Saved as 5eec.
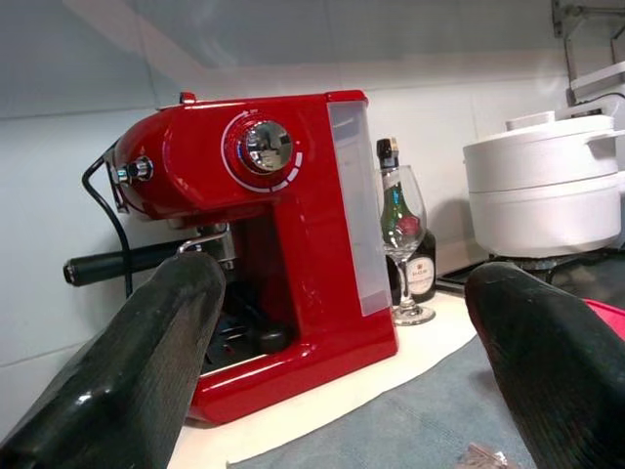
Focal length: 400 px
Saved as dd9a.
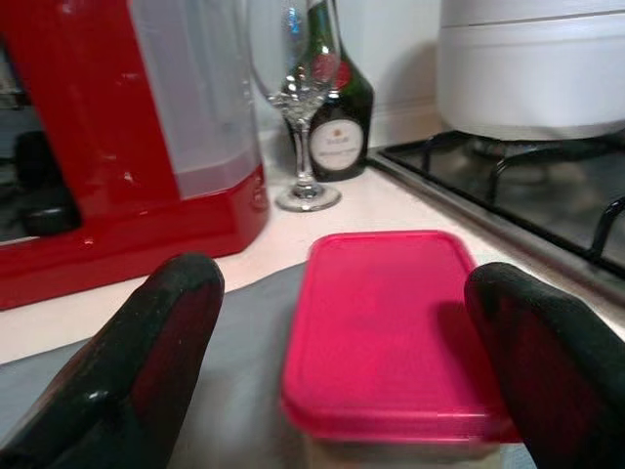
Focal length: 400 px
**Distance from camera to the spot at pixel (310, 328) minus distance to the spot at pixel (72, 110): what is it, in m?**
-0.117

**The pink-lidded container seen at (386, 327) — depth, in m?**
0.119

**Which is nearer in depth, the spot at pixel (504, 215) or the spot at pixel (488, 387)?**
spot at pixel (488, 387)

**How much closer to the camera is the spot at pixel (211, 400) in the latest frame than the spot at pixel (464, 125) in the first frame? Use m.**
0.612

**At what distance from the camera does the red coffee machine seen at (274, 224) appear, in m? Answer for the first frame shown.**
0.381

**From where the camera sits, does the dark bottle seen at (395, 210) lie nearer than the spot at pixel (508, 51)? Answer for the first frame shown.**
yes

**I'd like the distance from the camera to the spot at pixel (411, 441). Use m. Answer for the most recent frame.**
0.091

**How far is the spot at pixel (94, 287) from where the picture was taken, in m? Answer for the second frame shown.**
0.283

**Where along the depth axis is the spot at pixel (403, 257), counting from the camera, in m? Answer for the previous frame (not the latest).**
0.530

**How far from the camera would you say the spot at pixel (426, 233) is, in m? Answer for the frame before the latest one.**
0.602

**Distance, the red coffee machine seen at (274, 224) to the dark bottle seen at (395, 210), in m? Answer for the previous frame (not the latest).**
0.246

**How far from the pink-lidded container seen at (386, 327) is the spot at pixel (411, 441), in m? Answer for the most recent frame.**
0.034

